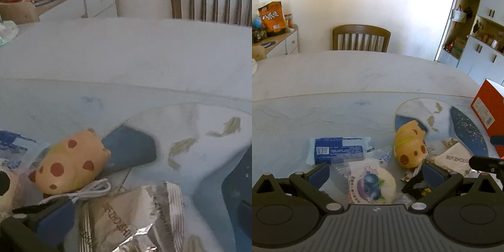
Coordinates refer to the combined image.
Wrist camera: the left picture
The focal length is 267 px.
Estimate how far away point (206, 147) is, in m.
0.293
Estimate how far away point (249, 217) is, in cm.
11.2
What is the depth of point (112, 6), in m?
1.160
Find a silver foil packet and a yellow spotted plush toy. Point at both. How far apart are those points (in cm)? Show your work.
Silver foil packet: pixel (134, 224), depth ≈ 18.3 cm
Yellow spotted plush toy: pixel (72, 165), depth ≈ 22.8 cm
Gap in the image plane ≈ 7.0 cm
Depth gap = 22.8 − 18.3 = 4.5 cm
Distance = √(gap in the image plane² + depth gap²) = √(7.0² + 4.5²) = 8.3 cm
